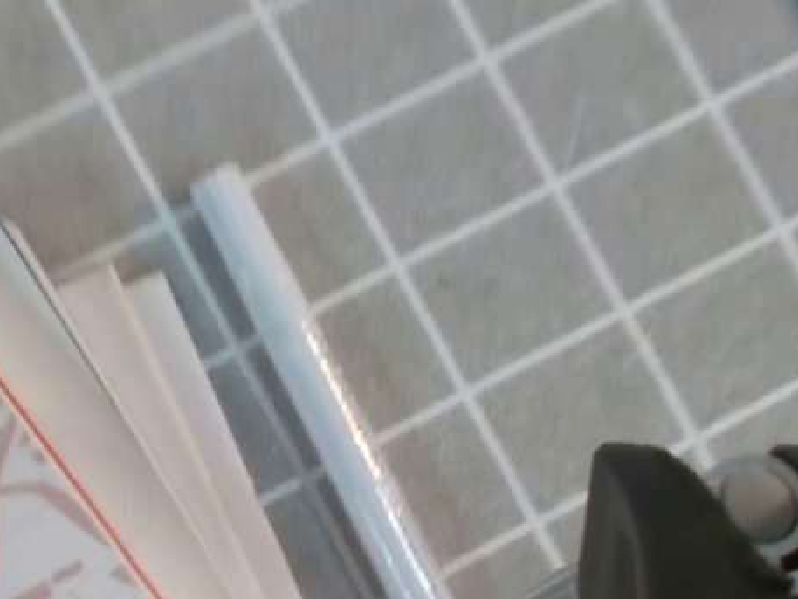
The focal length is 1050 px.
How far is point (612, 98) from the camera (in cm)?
28.3
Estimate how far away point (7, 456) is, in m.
0.237
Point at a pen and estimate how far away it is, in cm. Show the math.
Pixel: (334, 418)
Opposite edges: (313, 443), (362, 419)
Span in pixels = sqrt((362 - 313)**2 + (443 - 419)**2) = 55 px
True span ~ 1.4 cm
Distance from the camera = focal length * true span / span in pixels = 1050 * 1.4 / 55 = 26.7 cm
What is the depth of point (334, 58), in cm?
28.2
